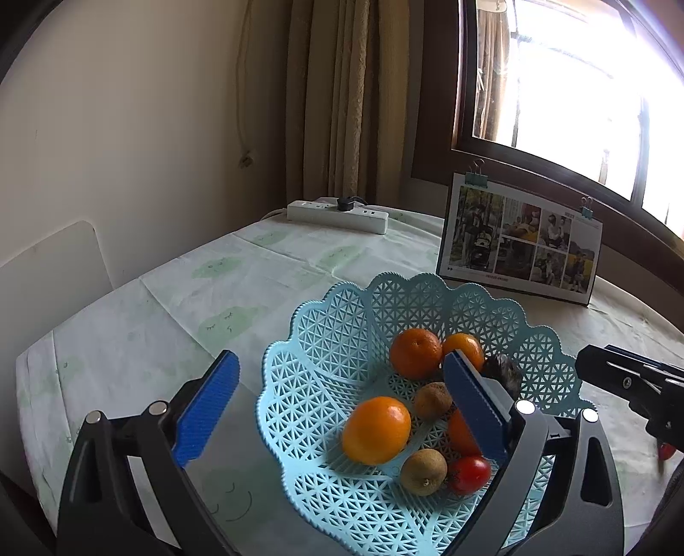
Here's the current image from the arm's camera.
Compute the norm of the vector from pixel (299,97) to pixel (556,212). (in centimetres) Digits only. 72.3
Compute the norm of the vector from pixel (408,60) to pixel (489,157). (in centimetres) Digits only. 40.1
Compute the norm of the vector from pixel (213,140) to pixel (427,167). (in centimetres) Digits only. 62.7
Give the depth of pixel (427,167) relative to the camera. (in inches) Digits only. 28.7
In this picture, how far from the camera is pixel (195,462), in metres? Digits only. 0.116
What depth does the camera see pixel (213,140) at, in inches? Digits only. 22.4
